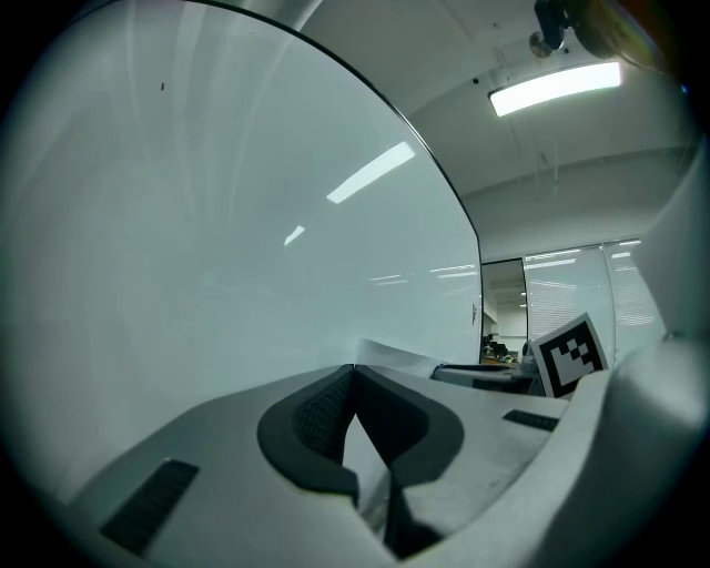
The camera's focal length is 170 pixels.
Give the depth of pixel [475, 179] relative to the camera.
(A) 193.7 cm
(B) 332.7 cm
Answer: (A) 193.7 cm
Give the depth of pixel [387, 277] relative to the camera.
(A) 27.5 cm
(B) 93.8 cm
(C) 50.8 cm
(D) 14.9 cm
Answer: (D) 14.9 cm
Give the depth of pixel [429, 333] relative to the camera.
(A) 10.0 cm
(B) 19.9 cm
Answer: (B) 19.9 cm
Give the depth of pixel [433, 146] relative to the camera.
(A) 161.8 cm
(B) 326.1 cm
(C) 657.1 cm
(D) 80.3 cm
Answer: (A) 161.8 cm
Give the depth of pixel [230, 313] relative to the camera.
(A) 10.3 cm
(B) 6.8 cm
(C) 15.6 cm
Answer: (B) 6.8 cm
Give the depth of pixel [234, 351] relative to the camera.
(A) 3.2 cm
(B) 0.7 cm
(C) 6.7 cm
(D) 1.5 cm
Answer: (C) 6.7 cm
